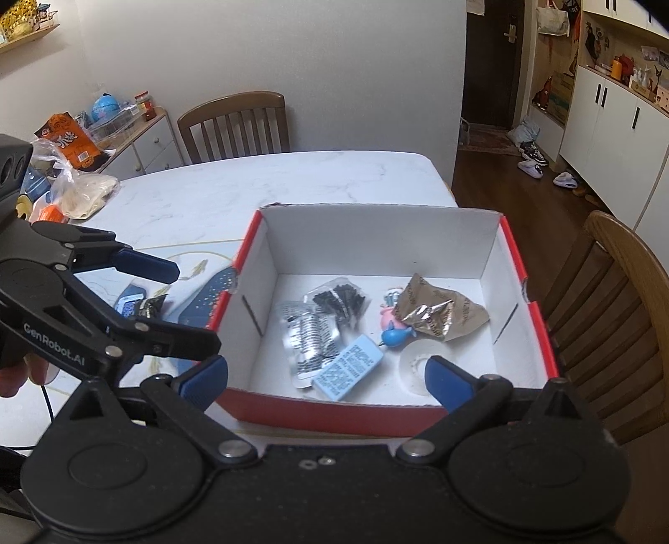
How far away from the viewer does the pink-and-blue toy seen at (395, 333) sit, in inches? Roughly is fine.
It's 12 in away.

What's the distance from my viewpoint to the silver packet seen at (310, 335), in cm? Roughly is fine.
About 32 cm from the camera.

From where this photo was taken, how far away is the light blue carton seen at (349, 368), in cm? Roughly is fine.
Around 27 cm.

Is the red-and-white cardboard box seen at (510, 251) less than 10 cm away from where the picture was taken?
no

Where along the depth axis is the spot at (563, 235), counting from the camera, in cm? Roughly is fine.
Close to 147 cm.

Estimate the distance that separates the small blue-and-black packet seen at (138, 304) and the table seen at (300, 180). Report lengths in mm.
They're about 349 mm apart.

